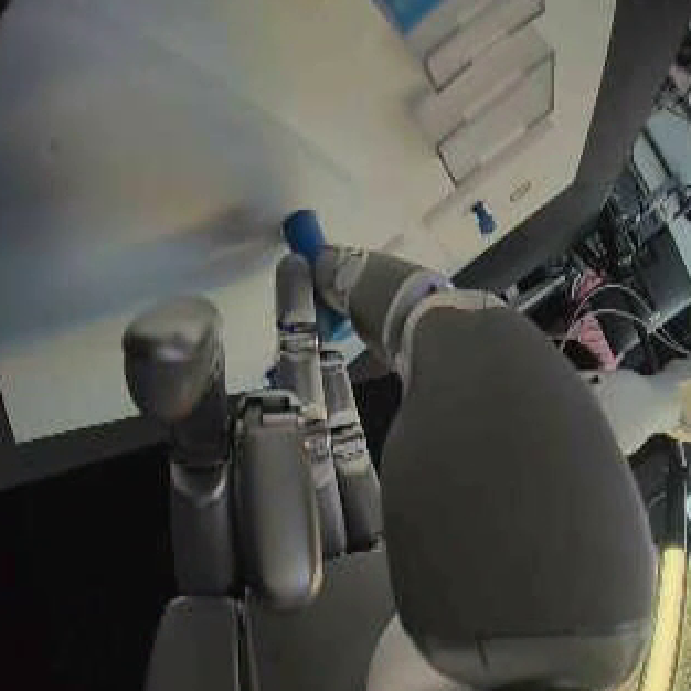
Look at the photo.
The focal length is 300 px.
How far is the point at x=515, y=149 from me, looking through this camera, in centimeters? 16.7 centimeters
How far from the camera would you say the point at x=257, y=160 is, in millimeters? 109 millimeters
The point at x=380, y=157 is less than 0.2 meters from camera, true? yes
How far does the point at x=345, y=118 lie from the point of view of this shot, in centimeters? 11.1 centimeters
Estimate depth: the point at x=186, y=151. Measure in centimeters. 9.0 centimeters
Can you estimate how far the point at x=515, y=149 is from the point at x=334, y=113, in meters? 0.137 meters
